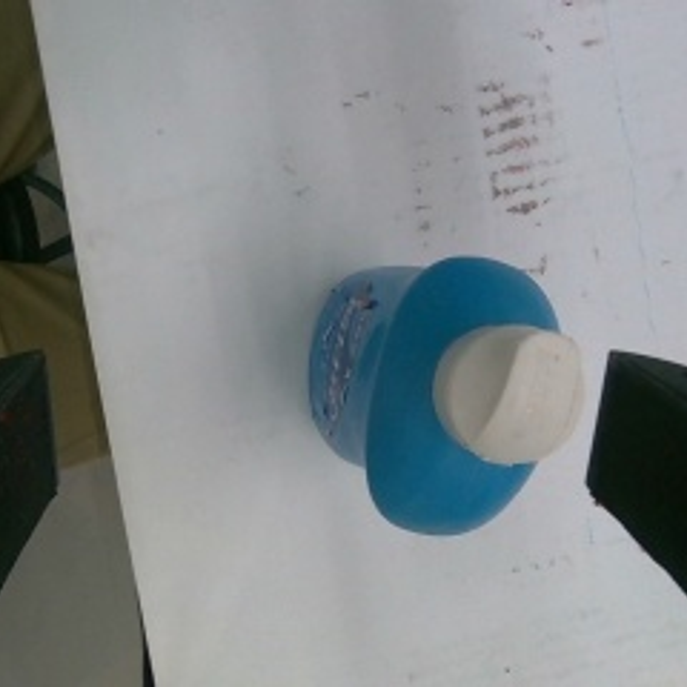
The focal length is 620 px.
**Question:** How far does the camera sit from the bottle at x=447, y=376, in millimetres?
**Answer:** Roughly 148 mm from the viewpoint.

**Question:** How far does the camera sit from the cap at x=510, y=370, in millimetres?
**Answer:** Roughly 135 mm from the viewpoint.

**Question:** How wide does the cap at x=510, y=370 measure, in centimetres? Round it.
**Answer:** Approximately 3 cm.

